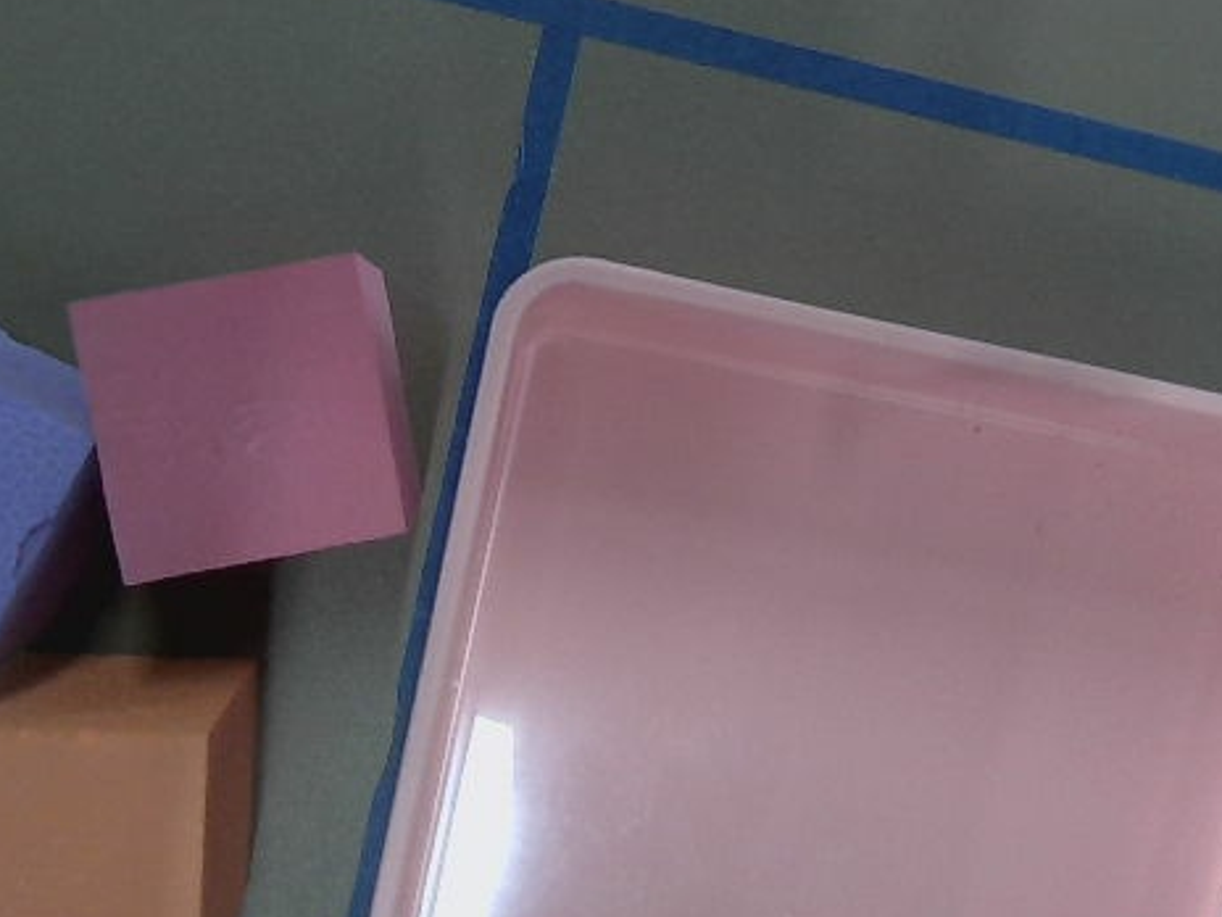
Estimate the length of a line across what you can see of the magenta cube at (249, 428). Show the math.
Real size ≈ 5.6 cm
Endpoints: (223, 278), (272, 556)
Size in pixels = √((272 − 223)² + (556 − 278)²) = 282 px
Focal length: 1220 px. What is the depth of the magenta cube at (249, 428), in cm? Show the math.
Depth = focal length × real size ÷ size in pixels = 1220 × 5.6 ÷ 282 = 24.2 cm
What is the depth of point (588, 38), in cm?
30.1
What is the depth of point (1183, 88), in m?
0.313
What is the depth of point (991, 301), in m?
0.315
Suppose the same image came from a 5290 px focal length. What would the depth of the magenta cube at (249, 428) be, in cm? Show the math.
Depth = focal length × real size ÷ size in pixels = 5290 × 5.6 ÷ 282 = 105.0 cm
